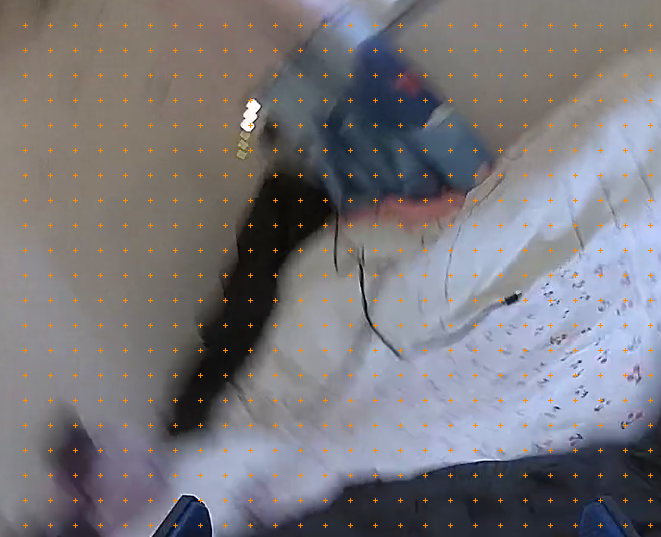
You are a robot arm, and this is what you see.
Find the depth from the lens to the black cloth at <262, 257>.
120.1 centimeters
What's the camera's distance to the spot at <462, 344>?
66.8 centimeters
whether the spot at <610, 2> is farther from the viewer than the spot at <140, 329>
no
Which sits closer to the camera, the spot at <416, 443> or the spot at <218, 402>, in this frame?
the spot at <416, 443>
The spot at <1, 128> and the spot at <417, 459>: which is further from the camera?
the spot at <1, 128>
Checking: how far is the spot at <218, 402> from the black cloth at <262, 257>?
36.0 centimeters
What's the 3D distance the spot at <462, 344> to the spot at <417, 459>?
19.8 centimeters
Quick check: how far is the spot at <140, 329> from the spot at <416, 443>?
82.9 centimeters
